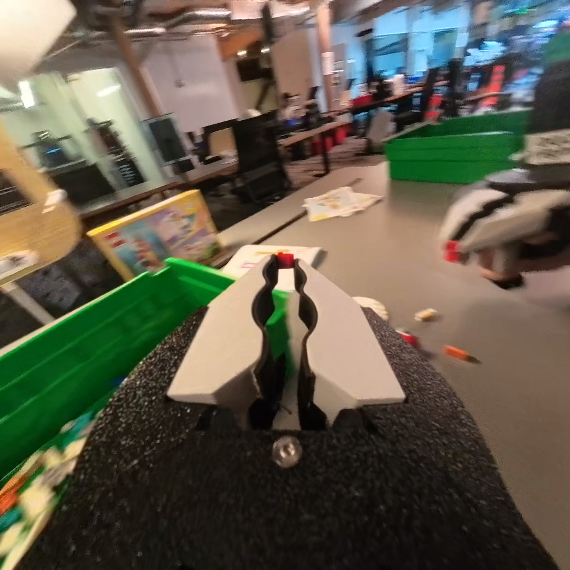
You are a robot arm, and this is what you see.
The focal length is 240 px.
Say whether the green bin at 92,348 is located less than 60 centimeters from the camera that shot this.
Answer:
Yes.
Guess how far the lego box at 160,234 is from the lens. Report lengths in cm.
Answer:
Around 43.4 centimeters.
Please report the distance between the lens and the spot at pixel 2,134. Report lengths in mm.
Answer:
Around 259 millimeters.
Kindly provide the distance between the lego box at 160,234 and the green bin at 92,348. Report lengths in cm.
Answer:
Around 22.8 centimeters.
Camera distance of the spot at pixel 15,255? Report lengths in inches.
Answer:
Around 9.7 inches.
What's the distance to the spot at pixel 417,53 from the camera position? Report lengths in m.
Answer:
Around 4.935 meters.
